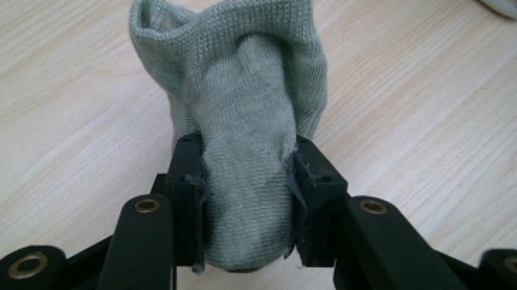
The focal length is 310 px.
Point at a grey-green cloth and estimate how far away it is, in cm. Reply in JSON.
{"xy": [233, 57], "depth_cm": 9.7}
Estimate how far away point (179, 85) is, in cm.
11.1
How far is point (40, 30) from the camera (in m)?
0.188
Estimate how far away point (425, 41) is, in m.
0.179
